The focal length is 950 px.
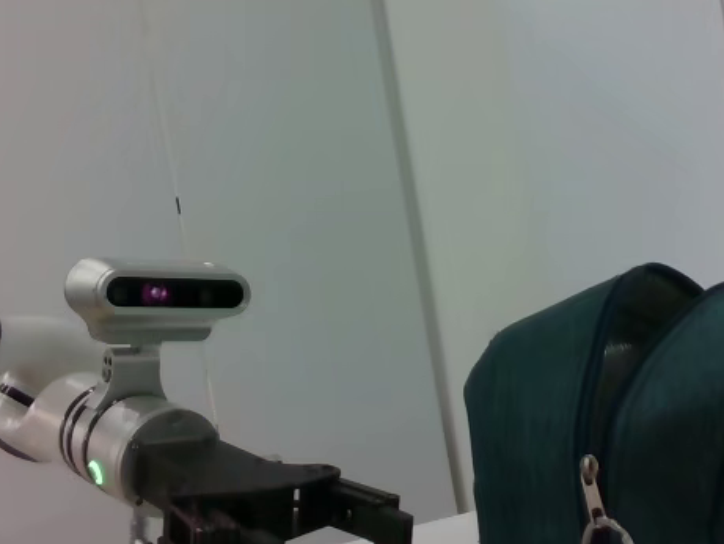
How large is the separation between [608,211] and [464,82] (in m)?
0.391

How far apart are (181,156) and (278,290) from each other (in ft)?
0.879

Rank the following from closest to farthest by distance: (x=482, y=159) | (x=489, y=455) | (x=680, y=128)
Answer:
1. (x=489, y=455)
2. (x=680, y=128)
3. (x=482, y=159)

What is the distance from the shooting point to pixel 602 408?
1.170 ft

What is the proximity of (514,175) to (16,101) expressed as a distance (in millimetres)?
828

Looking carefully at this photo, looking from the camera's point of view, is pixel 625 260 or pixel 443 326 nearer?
pixel 625 260

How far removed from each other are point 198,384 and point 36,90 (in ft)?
1.743

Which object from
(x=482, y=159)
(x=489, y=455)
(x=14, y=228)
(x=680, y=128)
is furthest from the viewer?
(x=14, y=228)

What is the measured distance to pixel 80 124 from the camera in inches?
60.71

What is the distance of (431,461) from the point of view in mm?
1591

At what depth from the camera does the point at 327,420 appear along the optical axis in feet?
5.170

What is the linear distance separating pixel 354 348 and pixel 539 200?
57.0cm

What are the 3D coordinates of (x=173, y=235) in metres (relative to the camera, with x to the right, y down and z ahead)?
(-0.305, -0.060, 1.556)

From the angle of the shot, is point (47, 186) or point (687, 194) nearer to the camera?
point (687, 194)

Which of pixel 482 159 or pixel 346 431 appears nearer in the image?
pixel 482 159

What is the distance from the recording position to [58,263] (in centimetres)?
153.3

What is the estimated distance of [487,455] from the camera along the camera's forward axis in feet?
1.285

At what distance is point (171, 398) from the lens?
1.547m

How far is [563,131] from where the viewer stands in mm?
1023

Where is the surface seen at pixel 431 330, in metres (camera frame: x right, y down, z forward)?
(0.115, 0.098, 1.578)

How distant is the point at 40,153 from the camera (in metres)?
1.533

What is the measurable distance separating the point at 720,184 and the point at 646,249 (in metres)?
0.128

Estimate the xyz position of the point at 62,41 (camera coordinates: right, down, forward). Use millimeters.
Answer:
(-476, -366, 1541)
